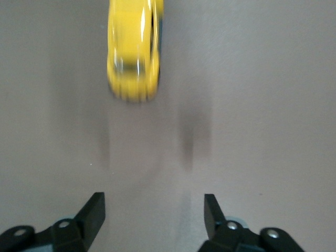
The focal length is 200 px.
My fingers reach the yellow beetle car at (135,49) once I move 1 centimeter to the left, 12 centimeters up and 0 centimeters forward.
